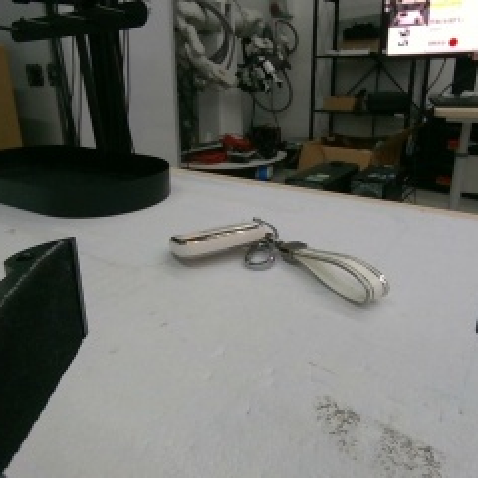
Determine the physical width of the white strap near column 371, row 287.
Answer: 2.5 cm
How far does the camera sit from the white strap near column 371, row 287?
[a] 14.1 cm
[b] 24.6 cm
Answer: b
